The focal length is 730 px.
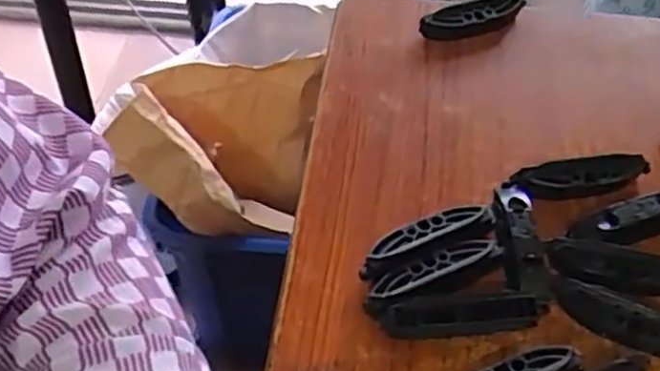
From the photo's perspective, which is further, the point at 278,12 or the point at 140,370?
the point at 278,12

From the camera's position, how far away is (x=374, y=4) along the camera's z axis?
53.5cm

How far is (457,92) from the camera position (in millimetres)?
482

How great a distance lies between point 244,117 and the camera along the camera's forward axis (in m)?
0.83

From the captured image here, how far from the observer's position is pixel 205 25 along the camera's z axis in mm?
1139

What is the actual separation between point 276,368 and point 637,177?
238 millimetres

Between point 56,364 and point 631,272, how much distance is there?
27.5 centimetres

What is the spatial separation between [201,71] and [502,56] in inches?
15.22

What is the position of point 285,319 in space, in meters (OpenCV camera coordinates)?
(-0.023, 0.069, 0.374)

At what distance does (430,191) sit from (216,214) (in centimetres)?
37.6

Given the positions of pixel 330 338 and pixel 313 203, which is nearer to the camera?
pixel 330 338

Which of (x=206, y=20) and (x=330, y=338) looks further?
(x=206, y=20)

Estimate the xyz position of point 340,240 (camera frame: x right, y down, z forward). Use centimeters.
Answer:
(0.6, 3.1, 40.6)

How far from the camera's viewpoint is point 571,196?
41.5 centimetres

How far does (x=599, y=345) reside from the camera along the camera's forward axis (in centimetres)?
36.5

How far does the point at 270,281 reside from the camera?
755mm

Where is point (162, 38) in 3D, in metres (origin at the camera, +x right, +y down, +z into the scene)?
(-0.312, -0.275, 1.393)

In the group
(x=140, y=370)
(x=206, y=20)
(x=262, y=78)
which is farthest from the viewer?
(x=206, y=20)

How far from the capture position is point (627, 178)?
1.345 feet

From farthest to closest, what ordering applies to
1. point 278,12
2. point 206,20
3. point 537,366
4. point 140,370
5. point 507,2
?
1. point 206,20
2. point 278,12
3. point 507,2
4. point 537,366
5. point 140,370

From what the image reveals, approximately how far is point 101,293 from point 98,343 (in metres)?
0.02

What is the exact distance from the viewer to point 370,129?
1.546ft

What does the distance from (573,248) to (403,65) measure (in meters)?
0.18
